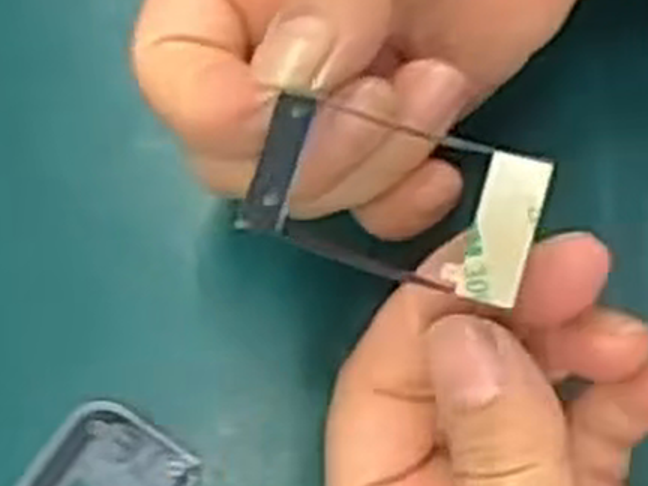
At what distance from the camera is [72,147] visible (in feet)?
1.106

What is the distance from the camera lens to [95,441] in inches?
12.32

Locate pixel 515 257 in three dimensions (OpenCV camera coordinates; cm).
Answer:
(3.4, 0.3, 21.0)

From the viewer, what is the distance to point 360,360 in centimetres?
24.0

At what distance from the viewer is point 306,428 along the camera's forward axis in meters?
0.322

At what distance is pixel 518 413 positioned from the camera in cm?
21.1

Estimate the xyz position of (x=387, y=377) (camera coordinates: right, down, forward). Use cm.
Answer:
(1.3, 2.7, 23.6)

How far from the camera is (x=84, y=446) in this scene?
312 millimetres

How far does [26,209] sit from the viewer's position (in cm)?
33.2

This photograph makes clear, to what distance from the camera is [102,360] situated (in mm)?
323

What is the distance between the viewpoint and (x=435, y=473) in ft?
0.774
